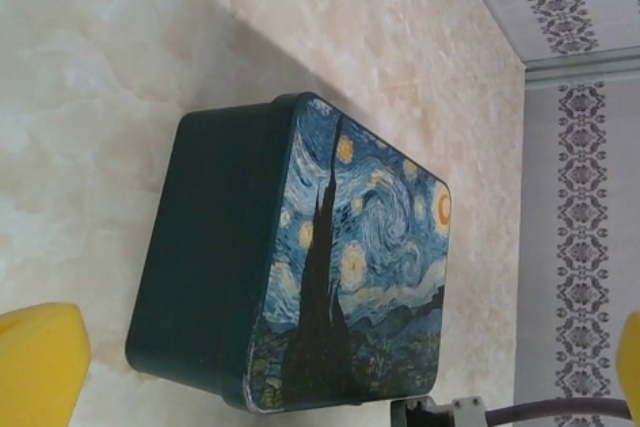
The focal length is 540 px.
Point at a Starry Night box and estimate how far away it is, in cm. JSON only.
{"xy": [293, 288], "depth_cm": 21.4}
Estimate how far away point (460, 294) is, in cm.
55.7
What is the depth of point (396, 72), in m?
0.465
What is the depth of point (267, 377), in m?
0.198
